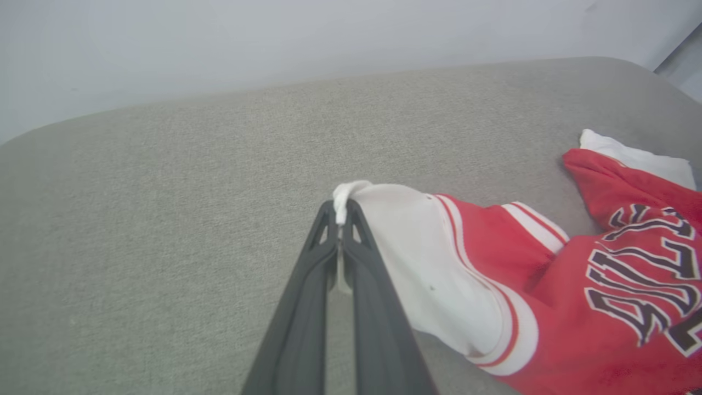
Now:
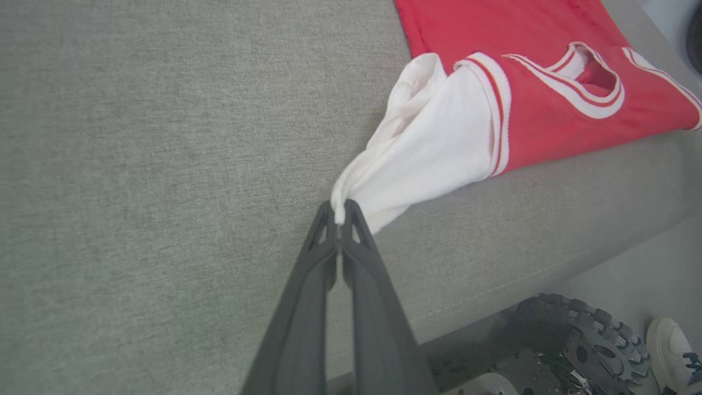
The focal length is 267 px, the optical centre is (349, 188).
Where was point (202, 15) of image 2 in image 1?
[261, 320]
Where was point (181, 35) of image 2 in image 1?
[245, 351]
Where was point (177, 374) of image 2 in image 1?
out of view
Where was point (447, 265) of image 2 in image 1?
out of view
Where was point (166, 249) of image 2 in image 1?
out of view
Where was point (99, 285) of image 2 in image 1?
out of view
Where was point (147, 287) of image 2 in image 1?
out of view
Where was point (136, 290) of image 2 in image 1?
out of view
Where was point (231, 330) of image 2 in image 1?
out of view
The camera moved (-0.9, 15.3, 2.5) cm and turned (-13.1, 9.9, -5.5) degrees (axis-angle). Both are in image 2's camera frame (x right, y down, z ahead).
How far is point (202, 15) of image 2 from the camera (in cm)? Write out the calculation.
Same point in image 1: (261, 320)
Lens distortion: small
Without the rotation = (261, 320) rotated by (13.1, -9.9, 5.5) degrees = (206, 247)
Shift in y = 247 - 15 = 232 px
Pixels from centre = 247 - 188 = 59 px
Depth = (focal length * move down - pixels from centre * move ahead) / shift = (267 * 15.3 - 59 * 2.5) / 232 = (4085.1 - 147.5) / 232 = 3937.6 / 232 = 17.0 cm
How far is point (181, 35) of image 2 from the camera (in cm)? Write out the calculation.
Same point in image 1: (245, 351)
Lens distortion: small
Without the rotation = (245, 351) rotated by (13.1, -9.9, 5.5) degrees = (189, 274)
Shift in y = 274 - 35 = 239 px
Pixels from centre = 274 - 188 = 86 px
Depth = (focal length * move down - pixels from centre * move ahead) / shift = (267 * 15.3 - 86 * 2.5) / 239 = (4085.1 - 215) / 239 = 3870.1 / 239 = 16.2 cm
